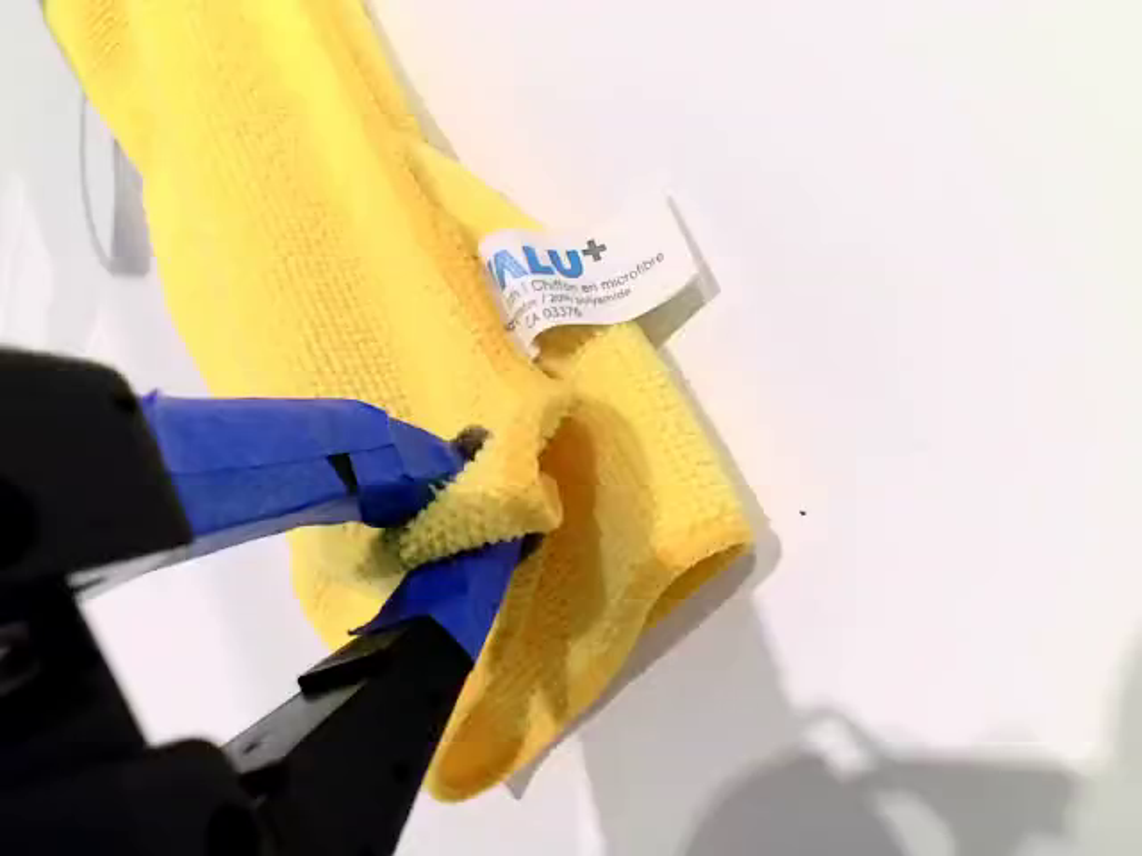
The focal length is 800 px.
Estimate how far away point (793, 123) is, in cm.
11.9
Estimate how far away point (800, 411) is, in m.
0.123
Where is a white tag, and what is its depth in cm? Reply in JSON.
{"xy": [609, 275], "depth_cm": 13.1}
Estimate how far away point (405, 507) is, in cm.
10.9
